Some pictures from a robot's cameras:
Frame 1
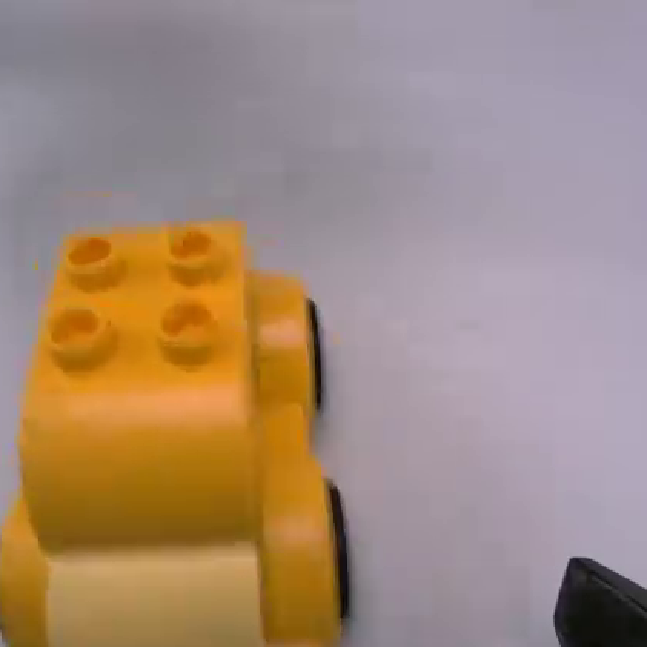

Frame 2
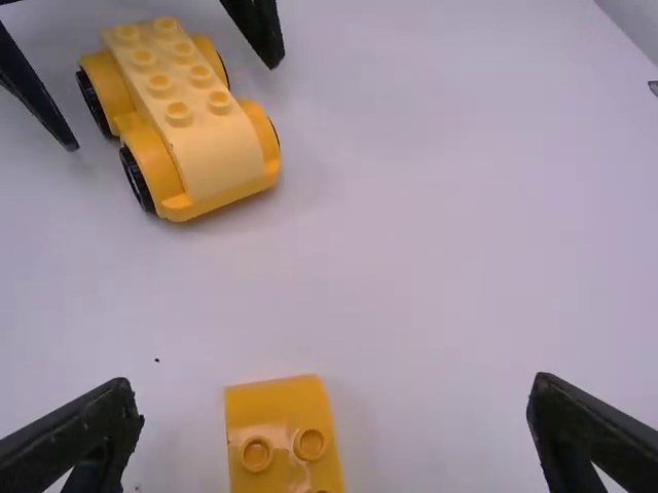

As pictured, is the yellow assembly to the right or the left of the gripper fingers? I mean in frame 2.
left
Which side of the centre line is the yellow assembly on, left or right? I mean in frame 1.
left
